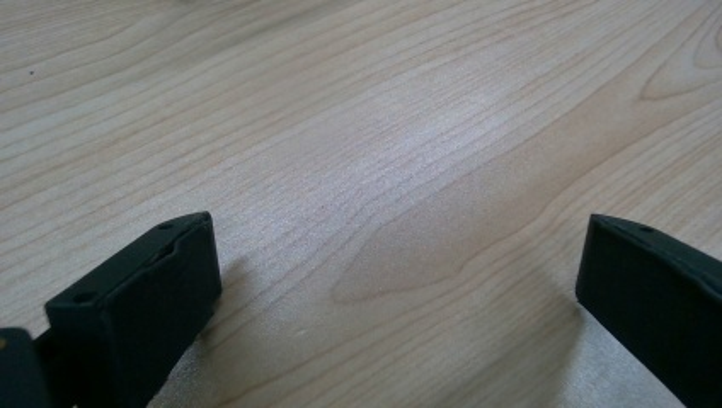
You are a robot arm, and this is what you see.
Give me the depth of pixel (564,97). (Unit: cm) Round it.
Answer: approximately 13 centimetres
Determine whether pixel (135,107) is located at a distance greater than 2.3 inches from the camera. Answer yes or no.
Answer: yes
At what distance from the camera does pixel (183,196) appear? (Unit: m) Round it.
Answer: approximately 0.11 metres
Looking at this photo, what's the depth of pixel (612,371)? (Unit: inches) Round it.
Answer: approximately 4 inches
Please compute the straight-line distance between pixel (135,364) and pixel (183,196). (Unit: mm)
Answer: approximately 57 millimetres
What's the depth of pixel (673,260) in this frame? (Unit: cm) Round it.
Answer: approximately 6 centimetres
